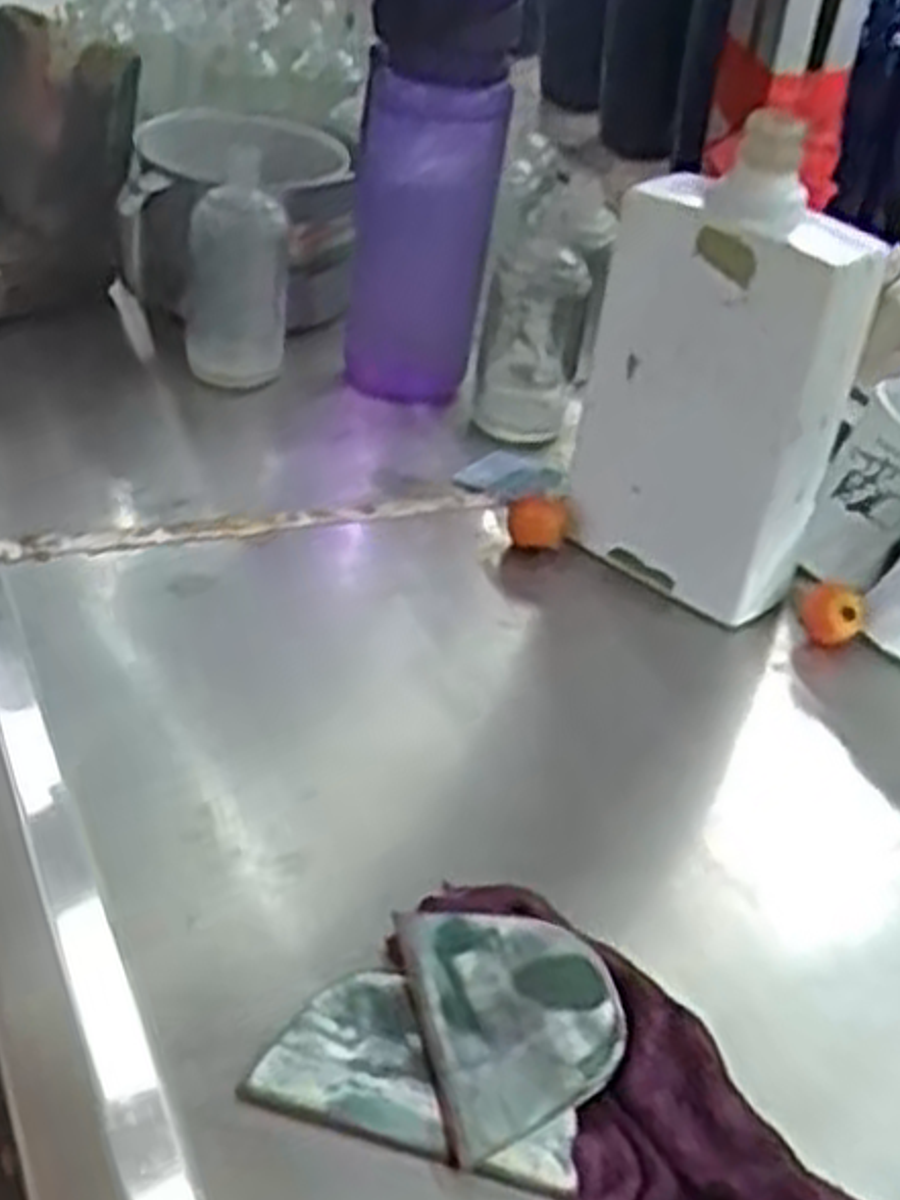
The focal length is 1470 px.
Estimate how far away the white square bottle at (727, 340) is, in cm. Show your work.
Edge pixels: (790, 118), (651, 588)
Physical span ≈ 21.6 cm
Span in pixels = √((790 - 651)² + (588 - 118)²) = 490 px
Depth = focal length × physical span / span in pixels = 1470 × 21.6 / 490 = 64.8 cm
